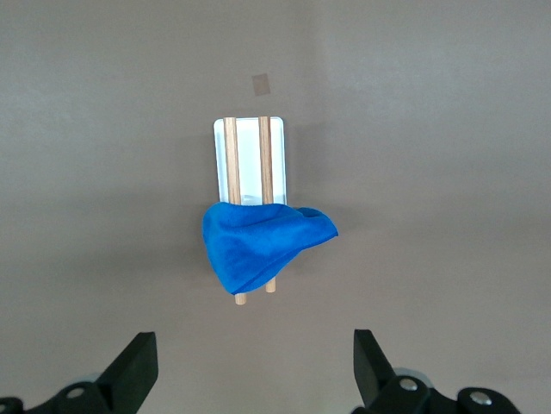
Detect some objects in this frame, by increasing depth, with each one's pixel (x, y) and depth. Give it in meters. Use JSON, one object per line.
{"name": "wooden stick", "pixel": [230, 123], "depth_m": 0.381}
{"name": "wooden stick", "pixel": [264, 122], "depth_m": 0.408}
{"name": "blue cloth", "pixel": [247, 246], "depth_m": 0.413}
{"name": "white plastic tray", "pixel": [248, 128], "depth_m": 0.470}

